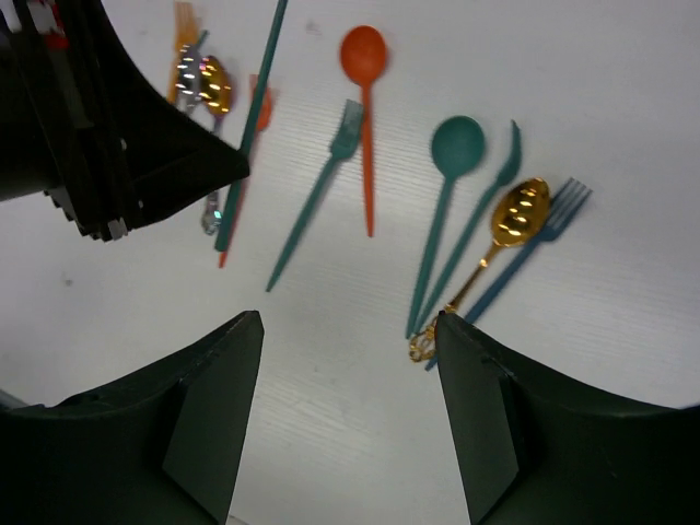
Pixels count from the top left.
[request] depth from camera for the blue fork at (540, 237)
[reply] 31.4 centimetres
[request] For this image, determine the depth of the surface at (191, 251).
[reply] 40.5 centimetres
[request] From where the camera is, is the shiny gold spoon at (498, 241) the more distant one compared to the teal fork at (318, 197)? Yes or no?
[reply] No
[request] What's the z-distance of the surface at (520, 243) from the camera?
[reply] 31.6 centimetres
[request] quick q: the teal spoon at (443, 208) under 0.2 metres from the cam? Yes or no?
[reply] No
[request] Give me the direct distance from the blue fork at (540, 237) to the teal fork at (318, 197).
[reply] 18.0 centimetres
